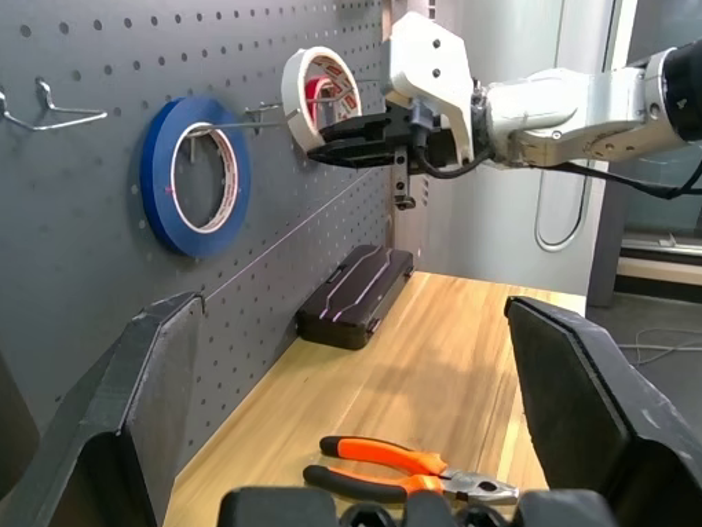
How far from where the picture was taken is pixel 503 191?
3.267 ft

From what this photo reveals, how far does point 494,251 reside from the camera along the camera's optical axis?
1.04 meters

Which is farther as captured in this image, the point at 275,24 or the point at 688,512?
the point at 275,24

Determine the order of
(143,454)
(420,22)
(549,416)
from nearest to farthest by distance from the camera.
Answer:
(143,454), (549,416), (420,22)

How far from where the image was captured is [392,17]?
77.9 centimetres

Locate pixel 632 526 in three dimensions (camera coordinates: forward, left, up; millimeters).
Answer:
(83, -43, -40)

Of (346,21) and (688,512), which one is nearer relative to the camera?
(688,512)

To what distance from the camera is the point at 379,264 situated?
0.69 metres

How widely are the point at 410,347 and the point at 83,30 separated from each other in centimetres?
41.8

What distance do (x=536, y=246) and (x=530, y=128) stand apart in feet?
2.31

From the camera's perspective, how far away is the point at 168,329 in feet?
0.33

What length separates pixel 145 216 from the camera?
362 mm

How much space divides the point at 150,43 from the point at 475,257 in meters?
0.81

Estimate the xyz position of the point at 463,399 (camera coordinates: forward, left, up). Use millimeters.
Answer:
(503, -102, -126)

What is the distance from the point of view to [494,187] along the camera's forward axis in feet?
3.27

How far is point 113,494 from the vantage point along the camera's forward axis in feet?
0.26

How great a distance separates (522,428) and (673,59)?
0.29 metres

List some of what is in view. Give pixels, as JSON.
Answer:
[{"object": "glazed partition", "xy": [664, 160]}]
